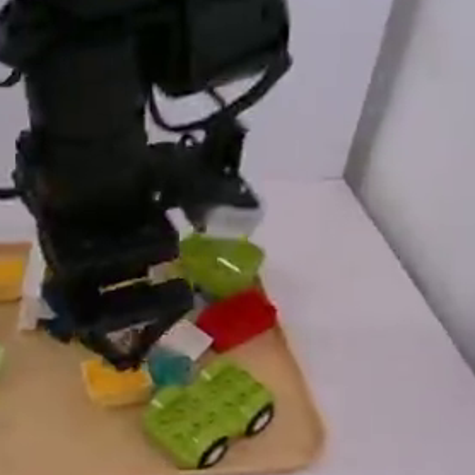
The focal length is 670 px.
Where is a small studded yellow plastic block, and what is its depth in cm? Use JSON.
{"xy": [110, 388], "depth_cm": 49.3}
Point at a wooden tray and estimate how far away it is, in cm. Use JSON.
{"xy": [38, 439], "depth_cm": 47.3}
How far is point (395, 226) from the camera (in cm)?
76.4
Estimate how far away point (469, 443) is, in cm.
53.0
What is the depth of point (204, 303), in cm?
60.2
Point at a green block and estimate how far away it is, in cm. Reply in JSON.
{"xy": [219, 265], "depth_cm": 58.9}
